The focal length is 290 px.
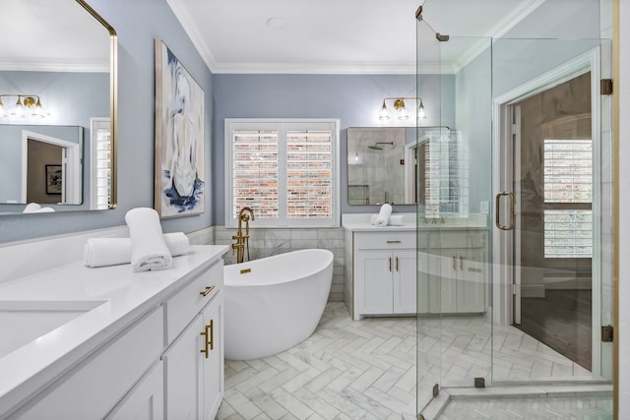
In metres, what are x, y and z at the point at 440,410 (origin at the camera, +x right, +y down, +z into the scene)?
(0.62, 0.99, 1.43)

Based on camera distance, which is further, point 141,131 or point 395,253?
point 395,253

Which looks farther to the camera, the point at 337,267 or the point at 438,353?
the point at 337,267

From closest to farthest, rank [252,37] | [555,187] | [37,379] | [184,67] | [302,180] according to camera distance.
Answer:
[37,379] → [555,187] → [184,67] → [252,37] → [302,180]

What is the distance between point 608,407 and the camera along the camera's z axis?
107 centimetres

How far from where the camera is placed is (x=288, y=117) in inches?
122

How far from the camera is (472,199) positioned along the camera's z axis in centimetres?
151

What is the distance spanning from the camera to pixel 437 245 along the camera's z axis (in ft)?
5.07

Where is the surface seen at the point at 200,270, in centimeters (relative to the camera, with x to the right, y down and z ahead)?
(-46, 24, 115)

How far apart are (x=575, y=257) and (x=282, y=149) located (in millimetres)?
2507

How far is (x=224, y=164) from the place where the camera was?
10.1ft

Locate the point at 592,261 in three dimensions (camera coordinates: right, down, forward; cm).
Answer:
(111, 20, 115)

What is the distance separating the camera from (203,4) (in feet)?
6.98

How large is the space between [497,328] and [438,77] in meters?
1.34

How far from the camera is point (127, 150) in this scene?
60.2 inches

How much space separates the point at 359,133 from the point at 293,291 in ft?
6.11

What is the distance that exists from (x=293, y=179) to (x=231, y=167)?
668 mm

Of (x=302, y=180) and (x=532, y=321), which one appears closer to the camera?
(x=532, y=321)

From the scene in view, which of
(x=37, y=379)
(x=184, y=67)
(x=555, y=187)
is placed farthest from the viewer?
(x=184, y=67)

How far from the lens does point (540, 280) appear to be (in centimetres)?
137

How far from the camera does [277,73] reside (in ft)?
10.1

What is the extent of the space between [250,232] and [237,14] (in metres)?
1.94

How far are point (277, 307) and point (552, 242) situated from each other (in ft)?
5.32
